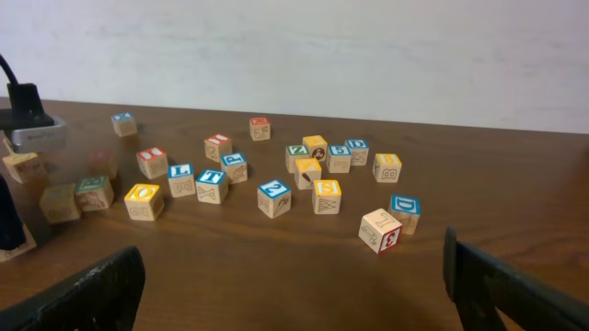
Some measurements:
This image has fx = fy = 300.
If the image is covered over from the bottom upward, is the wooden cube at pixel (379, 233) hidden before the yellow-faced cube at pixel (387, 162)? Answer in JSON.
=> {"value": "yes"}
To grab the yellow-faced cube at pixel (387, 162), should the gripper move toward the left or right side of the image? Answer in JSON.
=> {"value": "right"}
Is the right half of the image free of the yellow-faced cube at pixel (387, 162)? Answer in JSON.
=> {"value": "no"}
